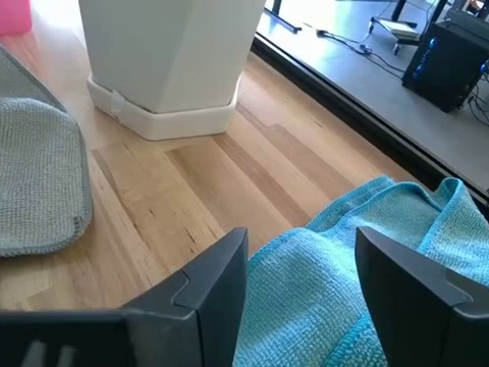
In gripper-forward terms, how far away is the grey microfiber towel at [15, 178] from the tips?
8.7 cm more.

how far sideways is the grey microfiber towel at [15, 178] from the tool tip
My estimate is 16.3 cm to the left.

